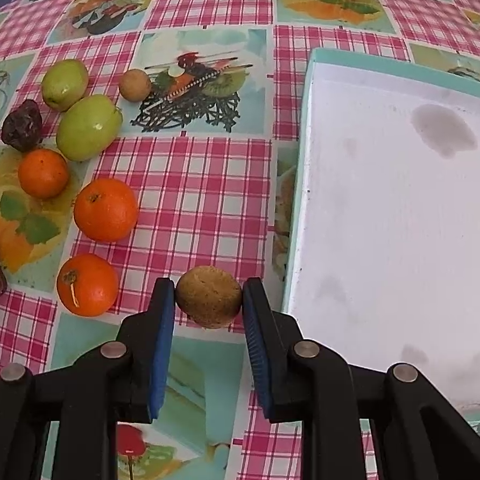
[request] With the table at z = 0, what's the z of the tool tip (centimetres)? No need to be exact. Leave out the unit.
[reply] 5
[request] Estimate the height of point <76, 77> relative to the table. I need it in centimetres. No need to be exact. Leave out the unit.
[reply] 2
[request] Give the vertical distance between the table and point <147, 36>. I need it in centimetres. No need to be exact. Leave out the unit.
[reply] 0
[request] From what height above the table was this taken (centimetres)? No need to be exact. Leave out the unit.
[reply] 18
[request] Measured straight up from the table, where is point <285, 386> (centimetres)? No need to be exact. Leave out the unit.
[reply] 10
